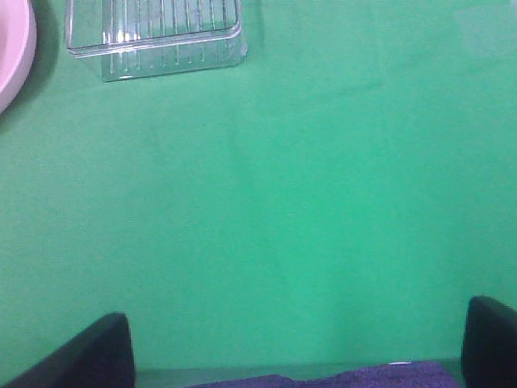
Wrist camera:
How far back from the lens is the plate located at (9, 43) (centimetres)? Reply in plain English.
=> 41.1 cm.
Exercise: find the lateral displacement from the fingertips to the plate located at (9, 43). Answer in centimetres. Reply in plain English.
=> Maybe 22.9 cm left.
